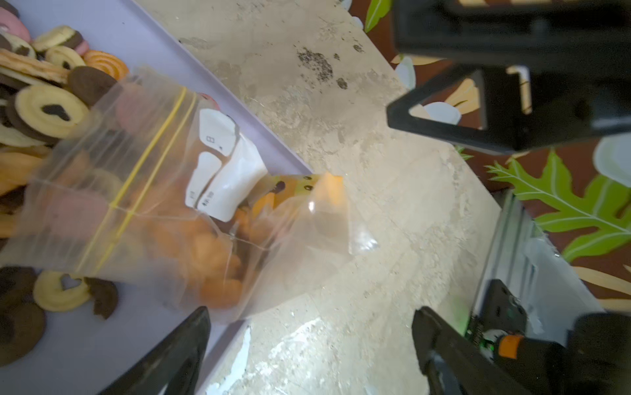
**Question for the scene: gripper goes 0.8 centimeters ahead in its facing direction — is the tray at (86, 350) still beyond it? Answer yes or no.**
Yes

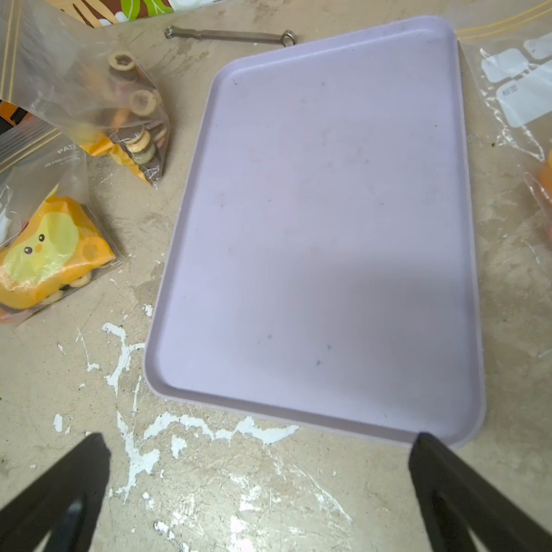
**Question for the scene: gripper goes 30 centimeters ahead in its facing direction — is the lilac tray at (316, 320) still beyond it? Answer yes or no.**
No

